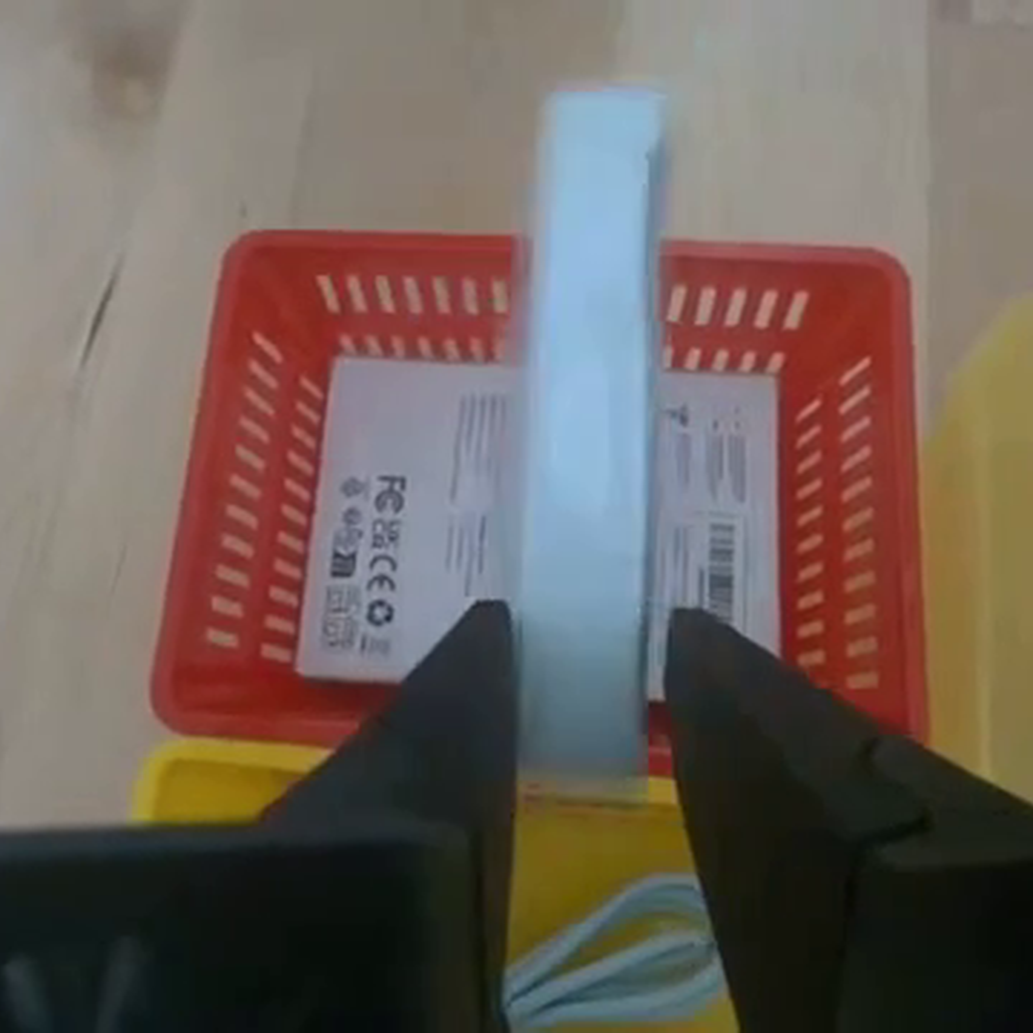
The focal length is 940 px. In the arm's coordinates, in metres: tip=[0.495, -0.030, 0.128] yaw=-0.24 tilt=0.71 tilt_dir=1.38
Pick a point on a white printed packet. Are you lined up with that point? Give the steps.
White printed packet: pixel (595, 431)
Where the gripper would land if it went straight down: (600, 674)
Offset right in the picture ≈ 0.000 m
Offset up in the picture ≈ 0.027 m
Picture right, in the arm's axes = (cos(yaw), sin(yaw)) = (cos(-0.24), sin(-0.24)) = (0.971, -0.238)
Picture up, in the arm's axes = (-sin(yaw), cos(yaw)) = (0.238, 0.971)
Move = offset right × picture right + offset up × picture up = 0.000 × (0.971, -0.238) + 0.027 × (0.238, 0.971) = (0.006, 0.026) m
Goal = tip + move = (0.495, -0.030) + (0.006, 0.026) = (0.501, -0.004) m
Length of the move = √(0.006² + 0.026²) = 0.027 m
Lined up (within 0.02 m)? 0.027 ≥ 0.02, so no
